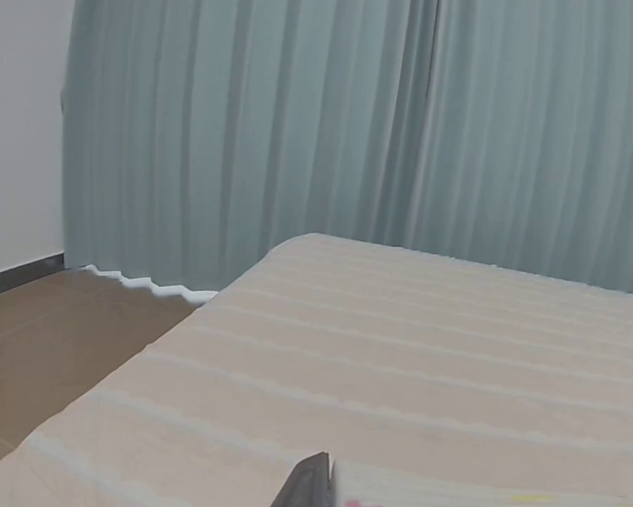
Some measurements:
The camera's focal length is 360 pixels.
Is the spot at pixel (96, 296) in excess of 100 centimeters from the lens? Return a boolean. True
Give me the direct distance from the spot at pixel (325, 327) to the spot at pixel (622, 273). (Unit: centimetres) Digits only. 141.6
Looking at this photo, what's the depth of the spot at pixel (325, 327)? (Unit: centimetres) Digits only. 47.9
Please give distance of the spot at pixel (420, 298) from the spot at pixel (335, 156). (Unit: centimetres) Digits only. 83.2
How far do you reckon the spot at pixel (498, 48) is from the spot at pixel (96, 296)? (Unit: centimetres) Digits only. 187.9
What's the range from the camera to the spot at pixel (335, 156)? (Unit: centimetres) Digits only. 133.2
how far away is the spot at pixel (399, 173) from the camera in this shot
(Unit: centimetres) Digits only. 129.2
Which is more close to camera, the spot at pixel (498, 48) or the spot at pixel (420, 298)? spot at pixel (420, 298)
